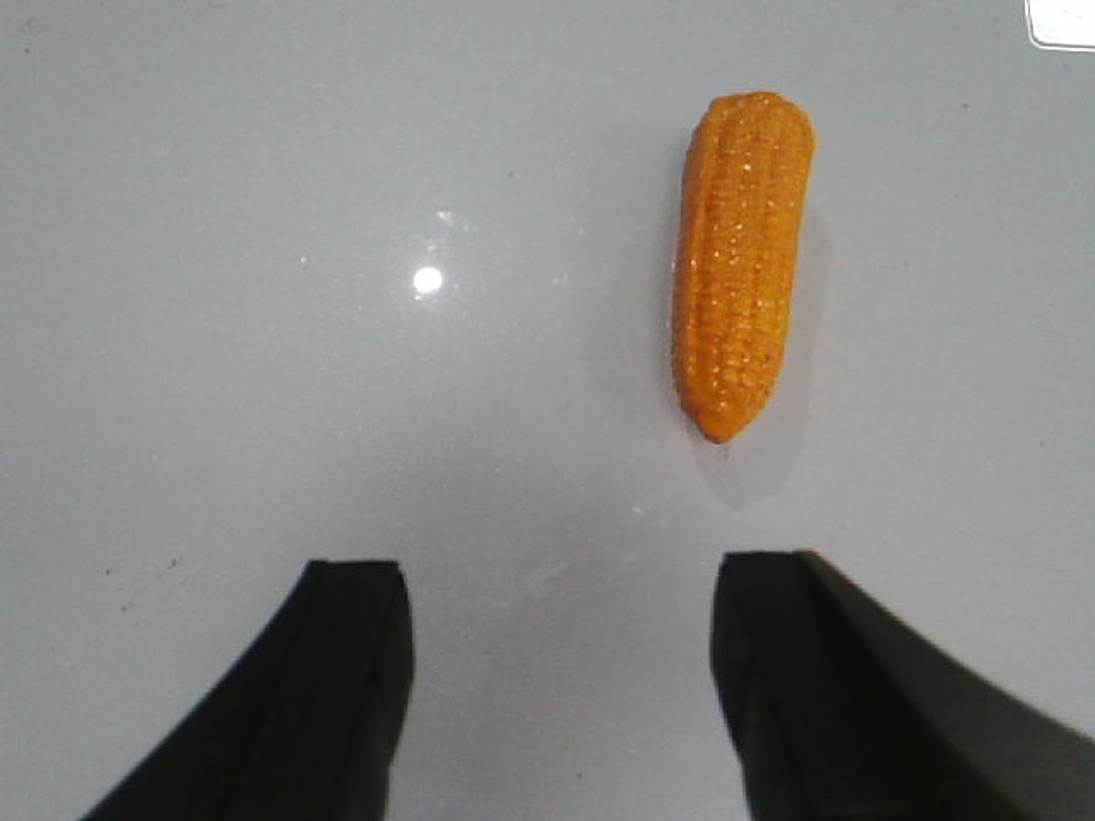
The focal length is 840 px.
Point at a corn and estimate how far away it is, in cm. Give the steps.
Position in the image: (746, 170)
Opposite edges: (710, 439), (757, 93)
Size in pixels = √((757 - 710)² + (439 - 93)²) = 349 px
Physical size ≈ 12.9 cm
Distance from the camera = focal length · physical size / size in pixels = 840 · 12.9 / 349 = 31.0 cm
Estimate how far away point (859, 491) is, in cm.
29.2
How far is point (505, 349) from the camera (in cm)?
32.2
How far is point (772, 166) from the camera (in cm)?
30.0
